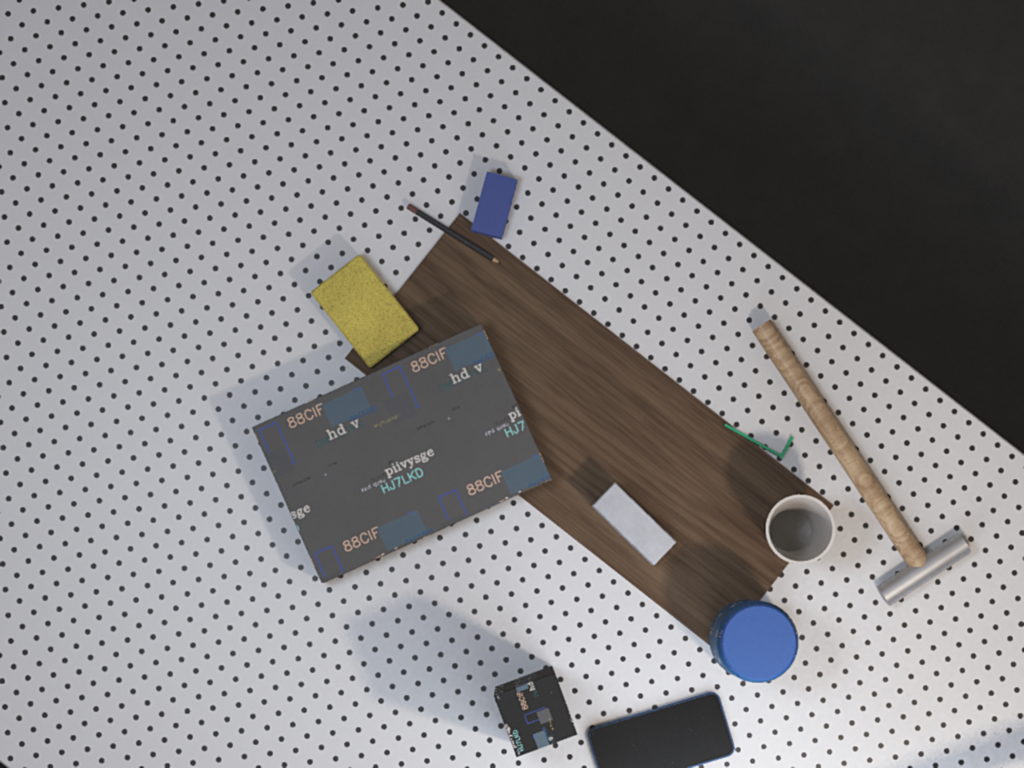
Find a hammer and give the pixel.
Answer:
(862, 478)

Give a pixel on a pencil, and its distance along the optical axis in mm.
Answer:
(452, 233), 3013 mm

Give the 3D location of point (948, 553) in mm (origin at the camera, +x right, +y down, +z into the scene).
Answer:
(489, 190, 2970)

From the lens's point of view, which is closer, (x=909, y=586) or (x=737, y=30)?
(x=909, y=586)

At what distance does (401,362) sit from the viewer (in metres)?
2.959

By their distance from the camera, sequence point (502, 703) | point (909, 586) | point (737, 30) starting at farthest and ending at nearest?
point (737, 30)
point (909, 586)
point (502, 703)

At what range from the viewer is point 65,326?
301.6 cm

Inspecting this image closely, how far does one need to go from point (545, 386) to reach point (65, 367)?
1.789 feet

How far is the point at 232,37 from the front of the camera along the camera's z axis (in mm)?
3038

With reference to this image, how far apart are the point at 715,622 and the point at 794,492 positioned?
17.9cm

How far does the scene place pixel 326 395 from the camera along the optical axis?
295.7 cm

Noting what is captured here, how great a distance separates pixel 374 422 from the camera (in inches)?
116.33

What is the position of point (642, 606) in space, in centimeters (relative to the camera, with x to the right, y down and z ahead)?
(14.7, 25.1, 299.3)

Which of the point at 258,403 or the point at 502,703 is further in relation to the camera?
the point at 258,403

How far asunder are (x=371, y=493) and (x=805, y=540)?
1.614 feet

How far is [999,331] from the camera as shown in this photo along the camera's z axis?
3.709m

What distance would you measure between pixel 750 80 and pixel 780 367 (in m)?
0.850

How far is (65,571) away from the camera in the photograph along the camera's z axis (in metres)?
2.998

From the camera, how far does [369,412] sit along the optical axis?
2.955 meters
